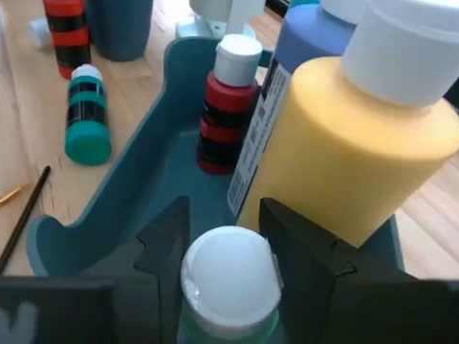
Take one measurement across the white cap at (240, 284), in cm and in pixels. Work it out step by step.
True size ≈ 2.6 cm
Edges: (182, 284), (281, 284)
Apparent size = 281 - 182 = 99 px
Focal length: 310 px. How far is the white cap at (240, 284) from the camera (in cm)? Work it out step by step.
Depth = focal length · true size / apparent size = 310 · 2.6 / 99 = 8.1 cm
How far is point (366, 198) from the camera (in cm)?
8.2
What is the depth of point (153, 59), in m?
0.354
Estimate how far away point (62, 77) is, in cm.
31.1
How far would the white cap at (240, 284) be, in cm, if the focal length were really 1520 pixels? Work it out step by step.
Depth = focal length · true size / apparent size = 1520 · 2.6 / 99 = 39.9 cm
